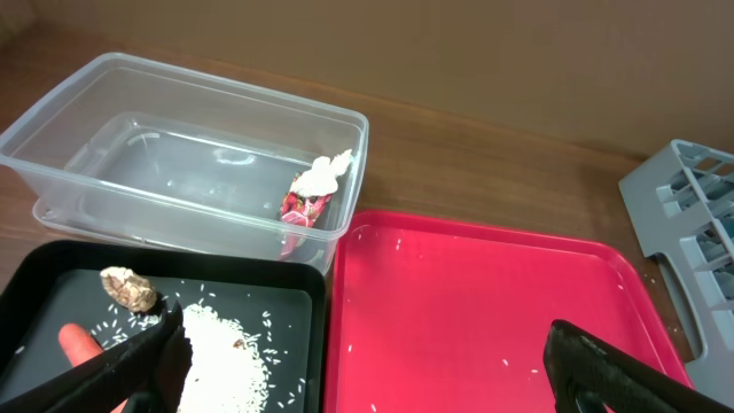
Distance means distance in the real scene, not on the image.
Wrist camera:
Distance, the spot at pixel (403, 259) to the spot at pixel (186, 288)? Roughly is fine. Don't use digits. Two hundred thirty-eight millimetres
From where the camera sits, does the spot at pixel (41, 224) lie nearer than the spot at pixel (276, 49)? Yes
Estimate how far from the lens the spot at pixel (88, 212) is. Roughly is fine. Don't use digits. Three hundred sixty-one millimetres
